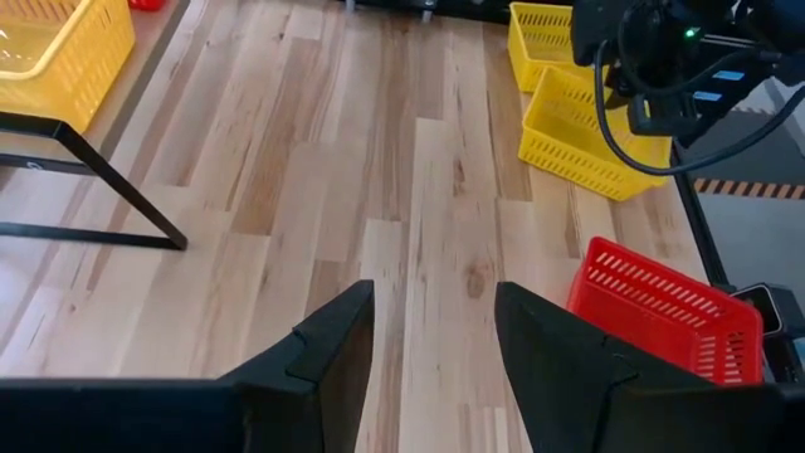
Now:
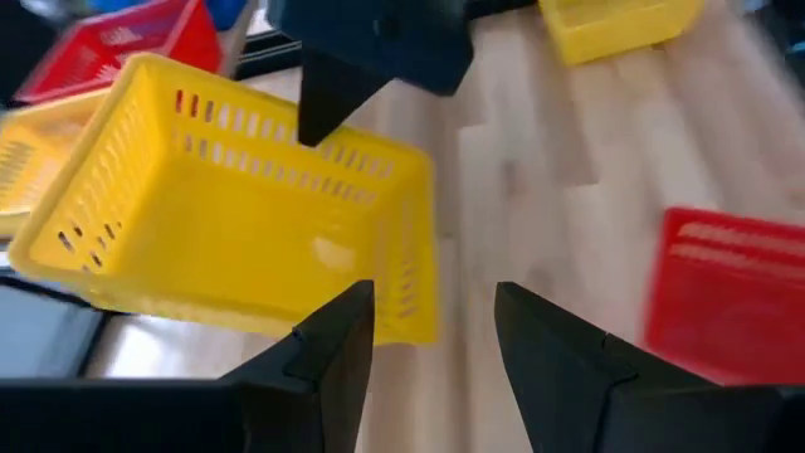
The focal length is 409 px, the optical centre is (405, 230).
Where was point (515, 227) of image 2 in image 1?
[458, 223]
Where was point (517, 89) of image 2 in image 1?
[475, 97]
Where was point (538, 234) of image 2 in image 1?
[478, 235]
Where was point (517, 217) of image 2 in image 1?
[461, 214]
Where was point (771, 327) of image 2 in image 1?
[638, 344]
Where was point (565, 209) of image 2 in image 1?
[503, 218]
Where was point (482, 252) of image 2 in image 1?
[426, 240]
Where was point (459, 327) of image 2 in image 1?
[397, 308]
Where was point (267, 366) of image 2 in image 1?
on the gripper
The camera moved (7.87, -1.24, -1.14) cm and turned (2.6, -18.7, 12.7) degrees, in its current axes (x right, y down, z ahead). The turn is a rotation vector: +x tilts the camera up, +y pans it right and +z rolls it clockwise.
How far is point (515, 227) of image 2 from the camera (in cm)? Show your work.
Match in image 1: (458, 223)
Lens distortion: small
Corrected for the turn = (458, 223) rotated by (-2.6, 18.7, -12.7) degrees = (603, 213)
Shift in x = 603 - 515 = 88 px
Pixels from centre = 603 - 405 = 198 px
Depth = (focal length * move right - pixels from centre * move ahead) / shift = (409 * 7.87 - 198 * (-1.14)) / 88 = (3218.83 - (-225.72)) / 88 = 3444.55 / 88 = 39.1 cm
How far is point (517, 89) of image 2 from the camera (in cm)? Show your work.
Match in image 1: (475, 97)
Lens distortion: small
Corrected for the turn = (475, 97) rotated by (-2.6, 18.7, -12.7) degrees = (589, 76)
Shift in x = 589 - 517 = 72 px
Pixels from centre = 589 - 405 = 184 px
Depth = (focal length * move right - pixels from centre * move ahead) / shift = (409 * 7.87 - 184 * (-1.14)) / 72 = (3218.83 - (-209.76)) / 72 = 3428.59 / 72 = 47.6 cm
